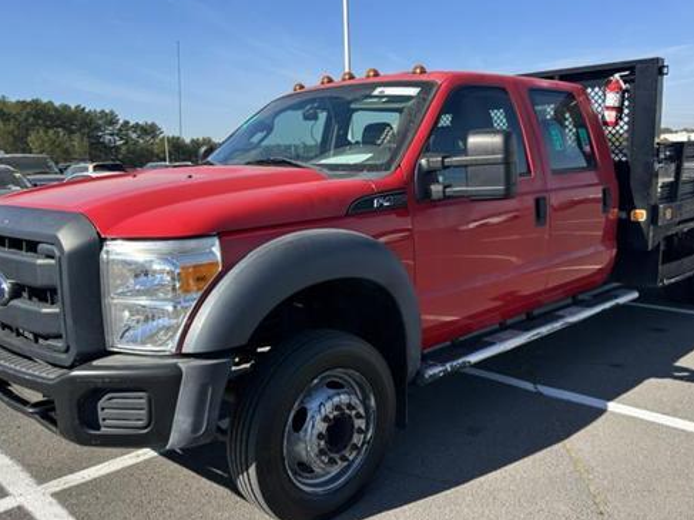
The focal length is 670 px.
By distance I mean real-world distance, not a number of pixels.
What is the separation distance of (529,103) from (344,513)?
272 centimetres

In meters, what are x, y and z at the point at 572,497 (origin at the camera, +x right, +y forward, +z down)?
(1.05, 3.06, 1.11)

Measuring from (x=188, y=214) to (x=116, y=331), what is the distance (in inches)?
20.6

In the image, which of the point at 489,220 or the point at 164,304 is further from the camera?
the point at 489,220

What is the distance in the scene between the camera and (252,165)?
3663 mm

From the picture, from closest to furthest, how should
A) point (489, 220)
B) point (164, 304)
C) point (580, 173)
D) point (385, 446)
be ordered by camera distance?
point (164, 304), point (385, 446), point (489, 220), point (580, 173)

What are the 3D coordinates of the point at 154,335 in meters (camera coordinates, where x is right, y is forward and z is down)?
(-0.72, 2.50, 0.28)

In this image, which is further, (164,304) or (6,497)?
(6,497)

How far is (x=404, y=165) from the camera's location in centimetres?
328

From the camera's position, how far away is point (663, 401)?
13.9 ft

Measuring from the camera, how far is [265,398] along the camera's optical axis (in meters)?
2.64

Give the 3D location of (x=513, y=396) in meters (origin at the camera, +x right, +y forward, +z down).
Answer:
(1.11, 4.37, 0.91)

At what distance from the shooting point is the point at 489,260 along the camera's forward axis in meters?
3.77

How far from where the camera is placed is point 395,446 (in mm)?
3676

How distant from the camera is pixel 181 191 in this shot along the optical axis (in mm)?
2845

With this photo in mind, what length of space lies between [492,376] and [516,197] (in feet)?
4.92

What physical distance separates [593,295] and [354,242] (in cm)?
293

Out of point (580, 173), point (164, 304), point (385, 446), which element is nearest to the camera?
point (164, 304)

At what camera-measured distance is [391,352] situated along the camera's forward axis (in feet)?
10.8

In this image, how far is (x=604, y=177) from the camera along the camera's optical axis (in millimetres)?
4800

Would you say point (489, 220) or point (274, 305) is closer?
point (274, 305)

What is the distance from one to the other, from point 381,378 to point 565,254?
1975 millimetres

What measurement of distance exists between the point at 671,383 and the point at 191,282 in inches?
141
